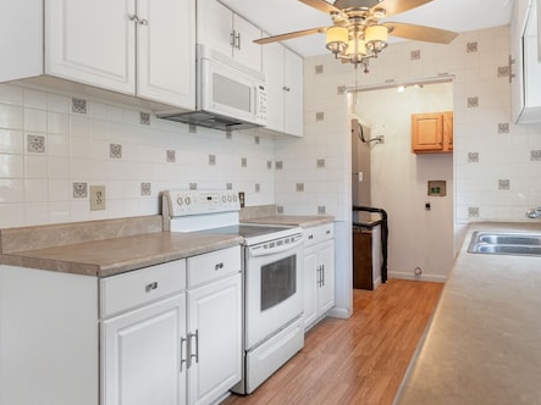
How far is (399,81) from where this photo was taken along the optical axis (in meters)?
3.14

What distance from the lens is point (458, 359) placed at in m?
0.58

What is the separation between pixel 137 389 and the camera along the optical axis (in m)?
1.58

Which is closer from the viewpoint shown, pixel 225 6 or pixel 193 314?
pixel 193 314

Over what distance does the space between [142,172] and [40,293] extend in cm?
93

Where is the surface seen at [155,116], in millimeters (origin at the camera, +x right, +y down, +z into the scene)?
(-693, -530, 2448)

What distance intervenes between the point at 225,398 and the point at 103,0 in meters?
2.06

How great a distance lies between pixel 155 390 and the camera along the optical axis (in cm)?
166

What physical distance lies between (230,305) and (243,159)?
1.48 meters

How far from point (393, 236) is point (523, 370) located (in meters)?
4.43

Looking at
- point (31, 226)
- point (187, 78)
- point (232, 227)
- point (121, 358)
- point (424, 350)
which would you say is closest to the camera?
point (424, 350)

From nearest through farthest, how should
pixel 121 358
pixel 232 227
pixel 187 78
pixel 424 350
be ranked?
pixel 424 350 → pixel 121 358 → pixel 187 78 → pixel 232 227

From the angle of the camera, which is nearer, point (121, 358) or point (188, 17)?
point (121, 358)

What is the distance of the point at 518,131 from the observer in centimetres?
270

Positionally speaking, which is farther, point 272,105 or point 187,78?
point 272,105

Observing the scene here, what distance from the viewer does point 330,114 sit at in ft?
11.3

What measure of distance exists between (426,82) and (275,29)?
4.25 ft

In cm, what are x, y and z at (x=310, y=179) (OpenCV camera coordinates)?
(37, -21, 352)

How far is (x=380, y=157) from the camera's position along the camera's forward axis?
485cm

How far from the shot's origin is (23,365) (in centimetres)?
166

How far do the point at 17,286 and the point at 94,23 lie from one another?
1.14 meters

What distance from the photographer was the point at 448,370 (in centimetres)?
54

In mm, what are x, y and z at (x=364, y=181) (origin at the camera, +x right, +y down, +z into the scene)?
(1166, -265, 4707)
